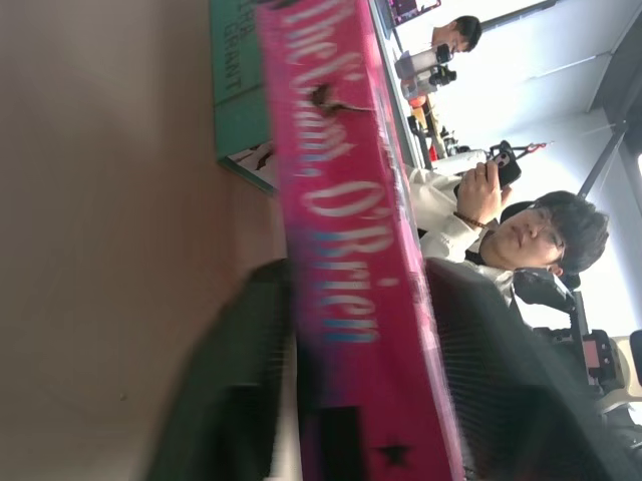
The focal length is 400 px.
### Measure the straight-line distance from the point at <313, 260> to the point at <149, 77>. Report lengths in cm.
11.3

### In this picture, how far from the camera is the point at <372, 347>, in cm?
7.7

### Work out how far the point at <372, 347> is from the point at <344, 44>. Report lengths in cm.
7.6

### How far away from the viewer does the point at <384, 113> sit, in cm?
9.7

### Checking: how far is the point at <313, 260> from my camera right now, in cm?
8.6

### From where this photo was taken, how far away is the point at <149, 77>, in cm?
15.1

